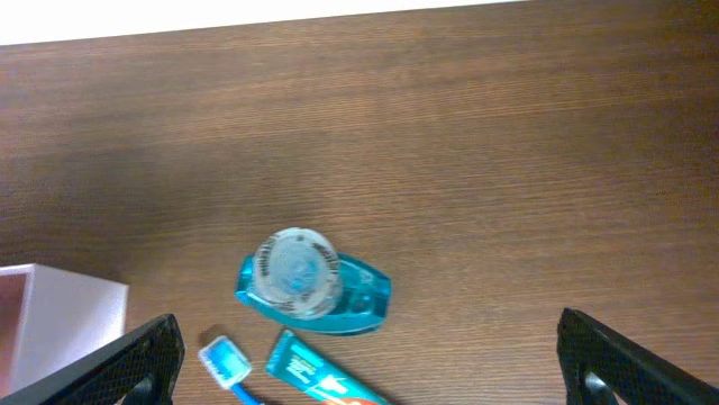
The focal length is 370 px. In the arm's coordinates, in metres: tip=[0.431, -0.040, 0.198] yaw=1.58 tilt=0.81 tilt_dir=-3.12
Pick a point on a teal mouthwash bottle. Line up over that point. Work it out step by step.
Teal mouthwash bottle: at (310, 287)
Spot straight below the gripper: (361, 344)
Offset right in the image ~ -0.017 m
Offset up in the image ~ 0.017 m
Image right, in the arm's axes = (cos(yaw), sin(yaw)) = (cos(1.58), sin(1.58)) = (-0.009, 1.000)
Image up, in the arm's axes = (-sin(yaw), cos(yaw)) = (-1.000, -0.009)
Move = offset right * image right + offset up * image up = -0.017 * (-0.009, 1.000) + 0.017 * (-1.000, -0.009) = (-0.017, -0.017) m
New position = tip + move = (0.431, -0.040) + (-0.017, -0.017) = (0.414, -0.057) m
Length of the move = sqrt((-0.017)**2 + (-0.017)**2) = 0.024 m
Lined up to begin with (within 0.02 m)? 0.024 >= 0.02, so no
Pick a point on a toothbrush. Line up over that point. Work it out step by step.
Toothbrush: at (228, 366)
Spot straight below the gripper: (361, 344)
Offset right in the image ~ -0.099 m
Offset up in the image ~ -0.016 m
Image right, in the arm's axes = (cos(yaw), sin(yaw)) = (cos(1.58), sin(1.58)) = (-0.009, 1.000)
Image up, in the arm's axes = (-sin(yaw), cos(yaw)) = (-1.000, -0.009)
Move = offset right * image right + offset up * image up = -0.099 * (-0.009, 1.000) + (-0.016) * (-1.000, -0.009) = (0.017, -0.099) m
New position = tip + move = (0.431, -0.040) + (0.017, -0.099) = (0.448, -0.139) m
Length of the move = sqrt(0.017**2 + (-0.099)**2) = 0.100 m
Lined up to begin with (within 0.02 m)? 0.100 >= 0.02, so no
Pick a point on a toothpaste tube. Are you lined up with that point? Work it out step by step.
Toothpaste tube: at (298, 366)
Spot straight below the gripper: (361, 344)
Offset right in the image ~ -0.046 m
Offset up in the image ~ -0.016 m
Image right, in the arm's axes = (cos(yaw), sin(yaw)) = (cos(1.58), sin(1.58)) = (-0.009, 1.000)
Image up, in the arm's axes = (-sin(yaw), cos(yaw)) = (-1.000, -0.009)
Move = offset right * image right + offset up * image up = -0.046 * (-0.009, 1.000) + (-0.016) * (-1.000, -0.009) = (0.016, -0.046) m
New position = tip + move = (0.431, -0.040) + (0.016, -0.046) = (0.447, -0.086) m
Length of the move = sqrt(0.016**2 + (-0.046)**2) = 0.049 m
Lined up (within 0.02 m)? 0.049 >= 0.02, so no
